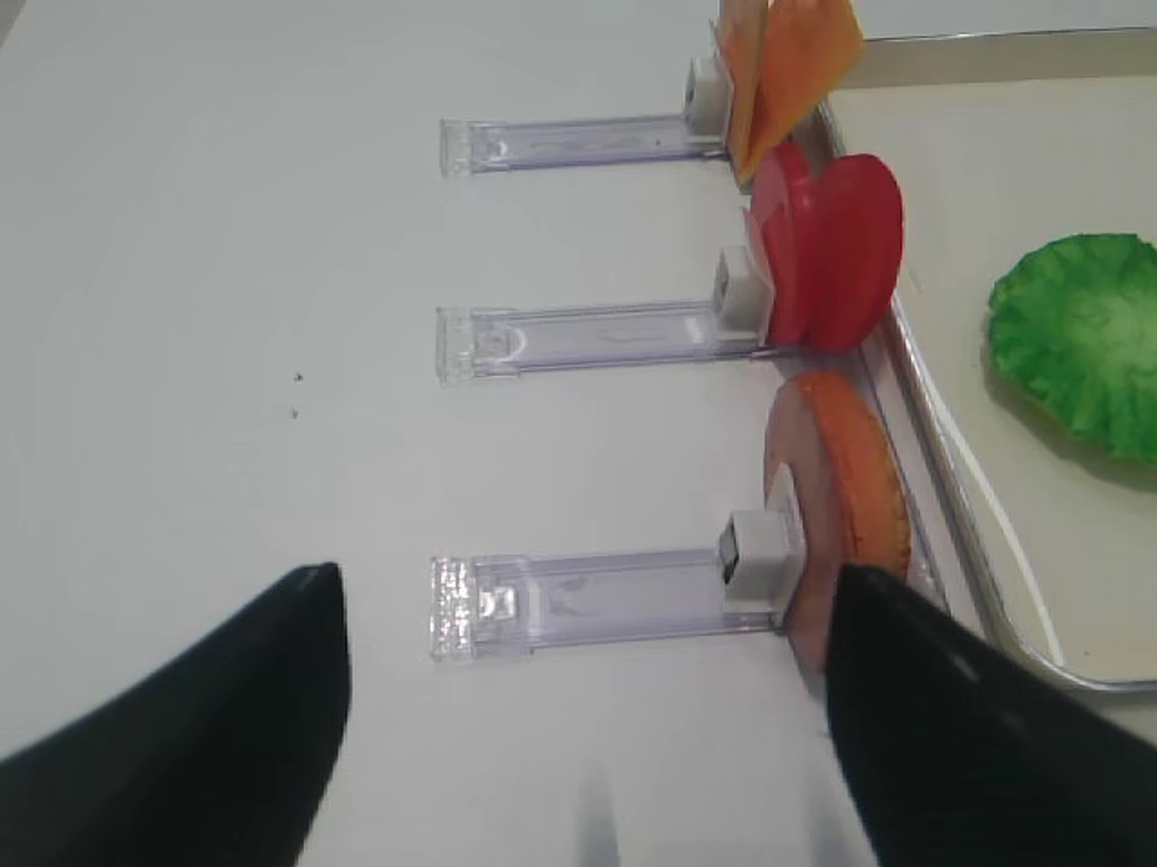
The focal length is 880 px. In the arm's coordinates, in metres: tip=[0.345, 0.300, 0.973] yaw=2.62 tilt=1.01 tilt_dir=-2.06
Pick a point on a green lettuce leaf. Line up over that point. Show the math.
Green lettuce leaf: pixel (1074, 307)
Going straight down, the gripper lands at: (615, 858)
Gap right in the image ~ 0.205 m
Gap up in the image ~ 0.208 m
Image right, in the arm's axes = (cos(yaw), sin(yaw)) = (cos(2.62), sin(2.62)) = (-0.867, 0.498)
Image up, in the arm's axes = (-sin(yaw), cos(yaw)) = (-0.498, -0.867)
Move = gap right * image right + gap up * image up = 0.205 * (-0.867, 0.498) + 0.208 * (-0.498, -0.867) = (-0.281, -0.078) m
New position = tip + move = (0.345, 0.300) + (-0.281, -0.078) = (0.064, 0.222) m
Distance to move = sqrt((-0.281)**2 + (-0.078)**2) = 0.292 m
Lined up already (within 0.02 m)? 0.292 >= 0.02, so no
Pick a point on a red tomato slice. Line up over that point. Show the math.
Red tomato slice: pixel (857, 199)
Going straight down, the gripper lands at: (615, 858)
Gap right in the image ~ 0.103 m
Gap up in the image ~ 0.218 m
Image right, in the arm's axes = (cos(yaw), sin(yaw)) = (cos(2.62), sin(2.62)) = (-0.867, 0.498)
Image up, in the arm's axes = (-sin(yaw), cos(yaw)) = (-0.498, -0.867)
Move = gap right * image right + gap up * image up = 0.103 * (-0.867, 0.498) + 0.218 * (-0.498, -0.867) = (-0.198, -0.138) m
New position = tip + move = (0.345, 0.300) + (-0.198, -0.138) = (0.147, 0.162) m
Distance to move = sqrt((-0.198)**2 + (-0.138)**2) = 0.241 m
Lined up already (within 0.02 m)? 0.241 >= 0.02, so no
